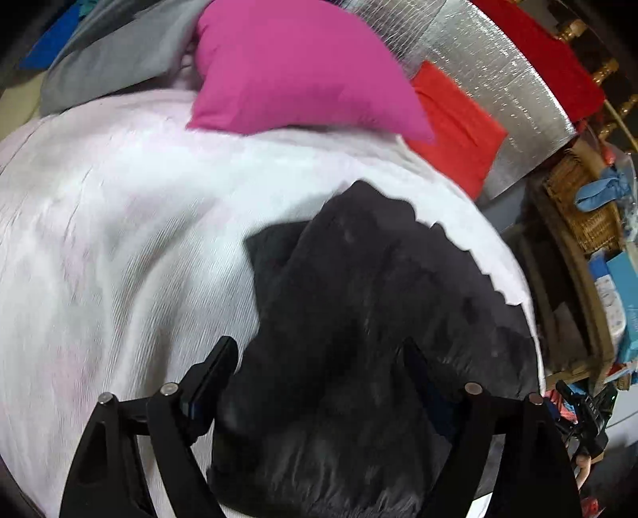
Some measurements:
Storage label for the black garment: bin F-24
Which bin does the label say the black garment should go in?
Bin F-24
Could you estimate how far the red pillow at (450, 127) is from the camera, in mm?
614 mm
The pink pillow at (295, 67) to the white bedspread at (119, 238), how far, in mm?
294 mm
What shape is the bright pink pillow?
It is roughly rectangular, with pointed corners.
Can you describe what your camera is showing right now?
A crumpled black garment lies on a white bedspread, with a pink pillow and other coloured items behind it, a cluttered wooden shelf to the right and black gripper parts along the bottom.
